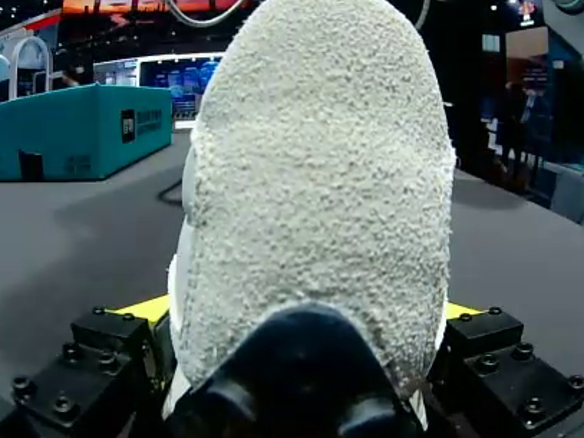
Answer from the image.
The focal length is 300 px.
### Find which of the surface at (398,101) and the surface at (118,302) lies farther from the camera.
surface at (118,302)

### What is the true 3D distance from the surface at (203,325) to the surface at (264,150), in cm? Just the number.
4.0

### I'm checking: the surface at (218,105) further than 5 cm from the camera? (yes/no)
yes

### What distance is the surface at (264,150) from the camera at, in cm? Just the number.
6.2

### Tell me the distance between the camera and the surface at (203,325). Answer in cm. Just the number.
6.3

